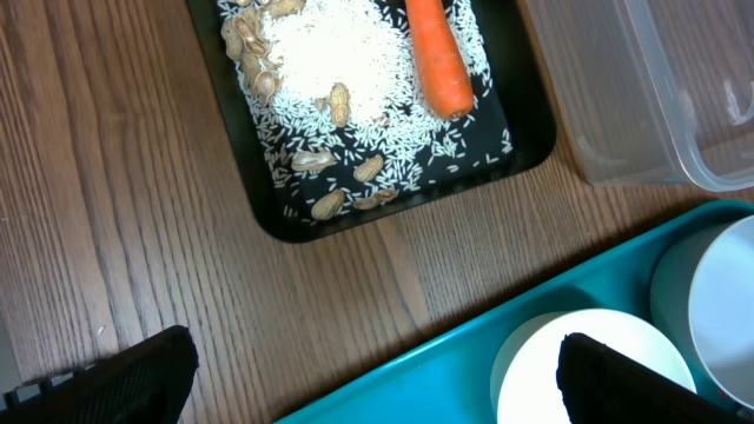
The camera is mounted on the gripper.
[request] Could the gripper sweep through the whole right half of the photo and hit the part of the white bowl seen at (524,392)?
[reply] yes
[request] To push the black tray seen at (520,87) out of the shot without it ever being centred, should the camera turn right or left?
[reply] left
